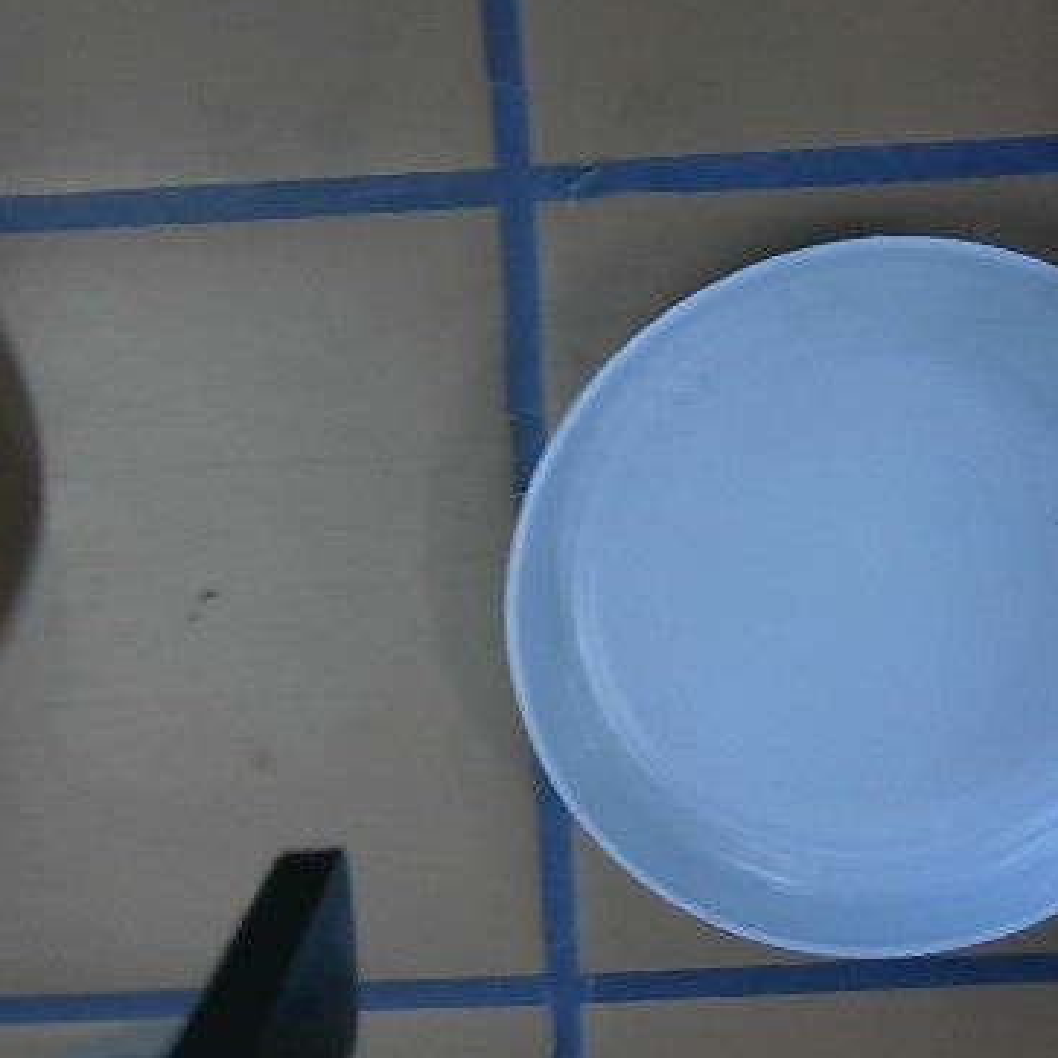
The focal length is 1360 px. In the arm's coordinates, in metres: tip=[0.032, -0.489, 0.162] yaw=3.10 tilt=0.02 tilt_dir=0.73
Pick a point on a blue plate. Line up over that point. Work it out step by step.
Blue plate: pixel (893, 572)
Spot straight below the gripper: (715, 521)
Error right in the picture ≈ 0.046 m
Error up in the picture ≈ -0.015 m
Picture right, in the arm's axes = (cos(yaw), sin(yaw)) = (cos(3.10), sin(3.10)) = (-0.999, 0.042)
Picture up, in the arm's axes = (-sin(yaw), cos(yaw)) = (-0.042, -0.999)
Move = error right · picture right + error up · picture up = 0.046 · (-0.999, 0.042) + (-0.015) · (-0.042, -0.999) = (-0.045, 0.017) m
New position = tip + move = (0.032, -0.489) + (-0.045, 0.017) = (-0.013, -0.472) m
Distance to move = √((-0.045)² + 0.017²) = 0.048 m
Lined up before moving (within 0.02 m)? 0.048 ≥ 0.02, so no
